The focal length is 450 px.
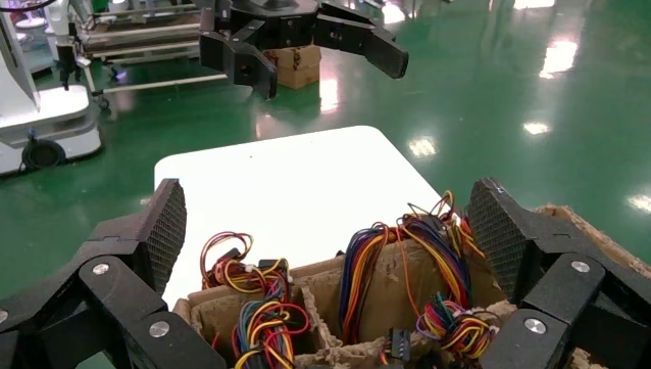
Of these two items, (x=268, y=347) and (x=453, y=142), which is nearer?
(x=268, y=347)

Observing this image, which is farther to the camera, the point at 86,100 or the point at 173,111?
the point at 173,111

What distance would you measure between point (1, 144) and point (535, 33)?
4.09 m

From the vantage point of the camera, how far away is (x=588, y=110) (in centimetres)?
275.1

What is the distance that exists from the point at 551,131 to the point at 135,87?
2.53 m

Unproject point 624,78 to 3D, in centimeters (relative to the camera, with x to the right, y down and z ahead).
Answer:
(206.2, -73.6, 316.3)

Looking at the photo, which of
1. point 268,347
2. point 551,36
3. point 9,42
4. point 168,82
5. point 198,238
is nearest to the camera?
point 268,347

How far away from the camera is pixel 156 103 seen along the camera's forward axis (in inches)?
108.44

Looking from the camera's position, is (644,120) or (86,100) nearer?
(86,100)

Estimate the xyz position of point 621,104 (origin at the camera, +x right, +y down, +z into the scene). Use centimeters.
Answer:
(181.9, -49.3, 282.5)

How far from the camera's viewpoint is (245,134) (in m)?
2.46

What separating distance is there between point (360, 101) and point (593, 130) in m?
1.31

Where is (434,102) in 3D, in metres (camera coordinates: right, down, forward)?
(0.674, -0.513, 2.819)

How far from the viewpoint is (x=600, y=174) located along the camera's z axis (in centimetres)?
218.6

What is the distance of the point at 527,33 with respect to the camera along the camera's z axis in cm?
399.4

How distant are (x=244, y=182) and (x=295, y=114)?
1717 mm

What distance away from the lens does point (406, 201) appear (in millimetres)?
937

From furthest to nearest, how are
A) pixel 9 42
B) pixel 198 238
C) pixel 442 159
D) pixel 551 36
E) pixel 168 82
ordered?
1. pixel 551 36
2. pixel 168 82
3. pixel 442 159
4. pixel 9 42
5. pixel 198 238

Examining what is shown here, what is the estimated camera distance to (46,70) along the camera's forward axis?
305.8 cm

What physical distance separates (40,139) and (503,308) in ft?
7.18

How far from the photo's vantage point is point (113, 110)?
2670 millimetres

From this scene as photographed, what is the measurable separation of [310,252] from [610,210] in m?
1.69

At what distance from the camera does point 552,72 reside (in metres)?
3.26
